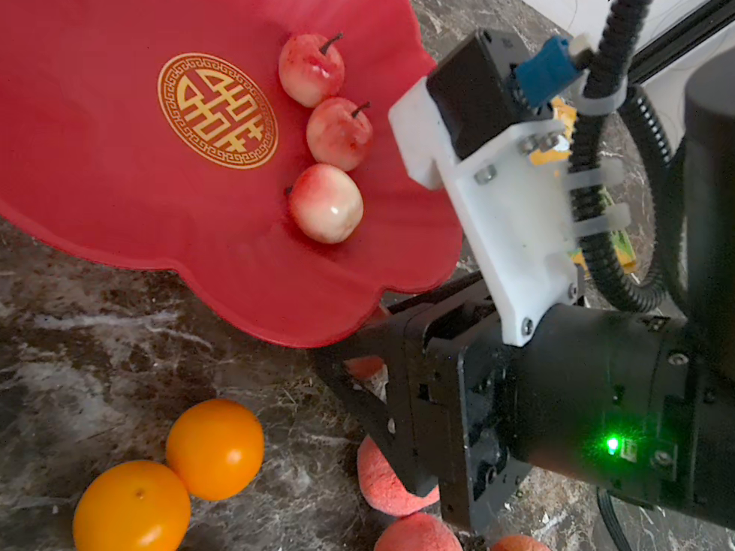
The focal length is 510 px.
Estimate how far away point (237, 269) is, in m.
0.21
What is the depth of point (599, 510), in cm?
36.3
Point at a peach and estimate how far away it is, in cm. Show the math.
Location: (385, 492)
Endpoints: (357, 461), (419, 510)
Apparent span = sqrt((419 - 357)**2 + (510 - 461)**2) = 79 px
Actual span ~ 3.3 cm
Depth = focal length * actual span / apparent span = 510 * 3.3 / 79 = 21.3 cm
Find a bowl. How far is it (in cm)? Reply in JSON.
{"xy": [51, 54], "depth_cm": 20.0}
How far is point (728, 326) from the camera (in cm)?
11.0
